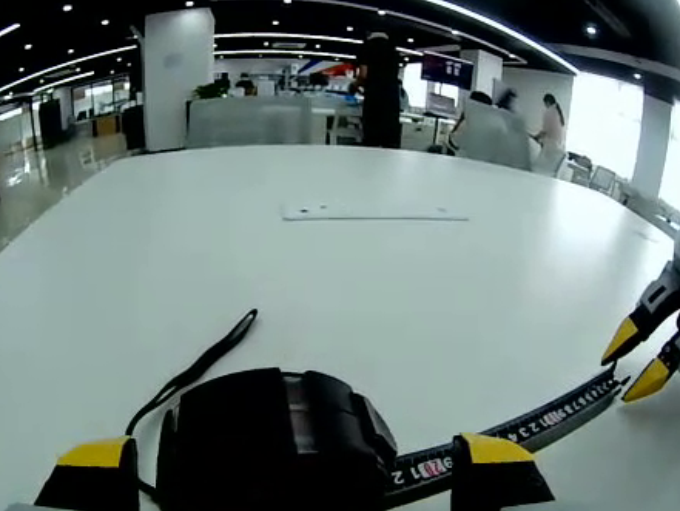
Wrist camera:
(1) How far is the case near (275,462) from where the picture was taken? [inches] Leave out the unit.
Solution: 3
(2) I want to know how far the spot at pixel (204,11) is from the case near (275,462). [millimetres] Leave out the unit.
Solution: 6278
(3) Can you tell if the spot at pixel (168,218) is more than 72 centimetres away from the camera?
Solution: No
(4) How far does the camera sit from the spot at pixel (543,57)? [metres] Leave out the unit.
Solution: 4.80
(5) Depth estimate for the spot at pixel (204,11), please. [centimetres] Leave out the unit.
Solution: 410
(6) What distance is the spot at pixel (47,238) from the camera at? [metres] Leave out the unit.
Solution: 0.33
